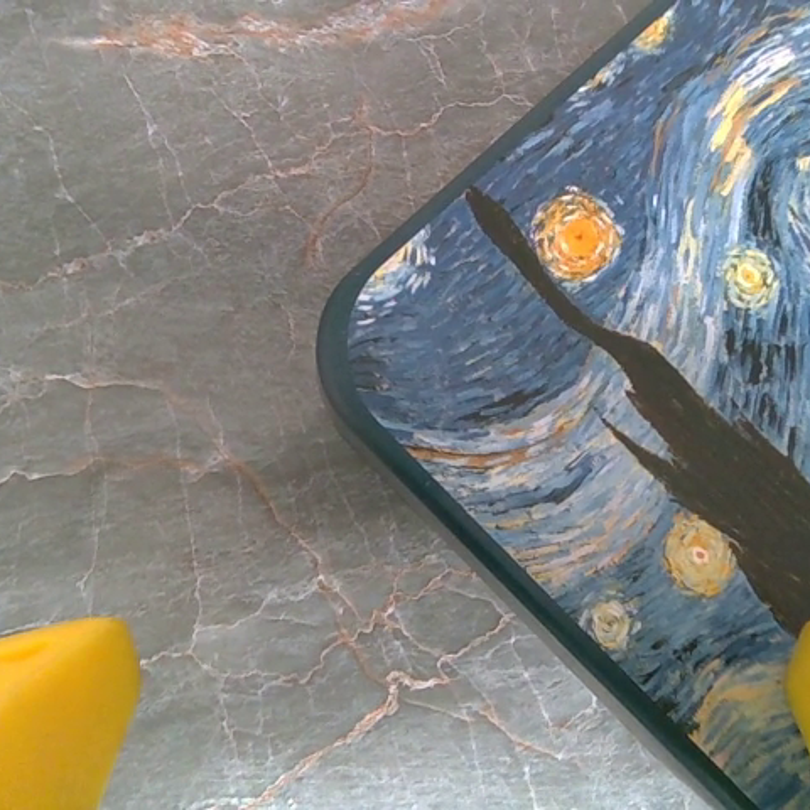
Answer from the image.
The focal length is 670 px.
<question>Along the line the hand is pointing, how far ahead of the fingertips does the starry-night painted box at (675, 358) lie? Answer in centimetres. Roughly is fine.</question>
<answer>Close to 2cm.</answer>
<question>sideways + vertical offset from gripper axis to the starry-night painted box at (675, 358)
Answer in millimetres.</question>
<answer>It's 30mm to the right and 37mm up.</answer>
